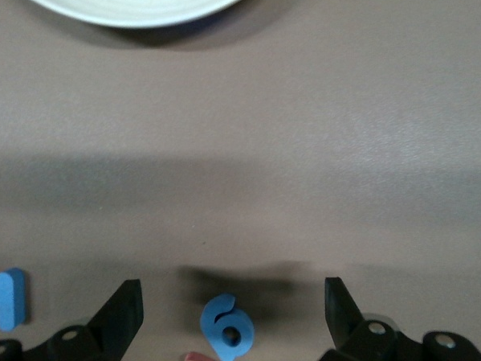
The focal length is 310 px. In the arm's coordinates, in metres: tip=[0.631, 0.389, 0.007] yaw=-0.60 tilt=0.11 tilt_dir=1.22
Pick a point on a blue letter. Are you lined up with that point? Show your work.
Blue letter: pixel (226, 326)
Going straight down, the gripper lands at: (235, 276)
Error right in the picture ≈ -0.005 m
Error up in the picture ≈ -0.025 m
Picture right, in the arm's axes = (cos(yaw), sin(yaw)) = (cos(-0.60), sin(-0.60)) = (0.825, -0.565)
Picture up, in the arm's axes = (-sin(yaw), cos(yaw)) = (0.565, 0.825)
Move = error right × picture right + error up × picture up = -0.005 × (0.825, -0.565) + (-0.025) × (0.565, 0.825) = (-0.018, -0.018) m
Goal = tip + move = (0.631, 0.389) + (-0.018, -0.018) = (0.613, 0.371) m
Distance to move = √((-0.018)² + (-0.018)²) = 0.025 m
Lined up (within 0.02 m)? 0.025 ≥ 0.02, so no
